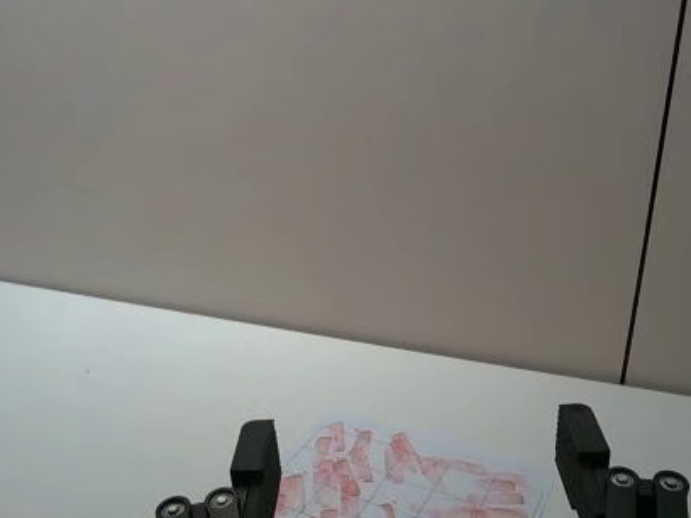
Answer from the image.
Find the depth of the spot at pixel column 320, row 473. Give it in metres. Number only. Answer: 0.532
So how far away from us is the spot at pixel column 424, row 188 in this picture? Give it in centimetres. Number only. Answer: 64.6
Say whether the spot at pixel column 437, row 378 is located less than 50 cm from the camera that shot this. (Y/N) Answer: N.
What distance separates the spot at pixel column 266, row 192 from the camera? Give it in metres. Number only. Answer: 0.714
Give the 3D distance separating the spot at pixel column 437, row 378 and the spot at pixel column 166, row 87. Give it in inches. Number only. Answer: 16.2
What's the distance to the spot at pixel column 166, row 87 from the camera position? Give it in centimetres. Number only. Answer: 71.3
